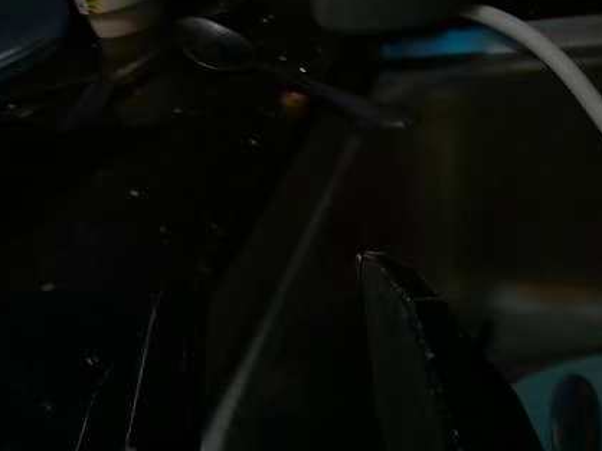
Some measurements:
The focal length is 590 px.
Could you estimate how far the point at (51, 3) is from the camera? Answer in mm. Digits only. 472
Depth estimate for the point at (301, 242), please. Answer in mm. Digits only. 250
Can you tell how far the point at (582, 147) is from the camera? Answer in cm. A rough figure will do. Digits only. 34
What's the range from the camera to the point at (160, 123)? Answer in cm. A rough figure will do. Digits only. 31
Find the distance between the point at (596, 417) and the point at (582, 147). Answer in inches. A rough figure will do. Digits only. 6
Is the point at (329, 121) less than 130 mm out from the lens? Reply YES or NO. NO
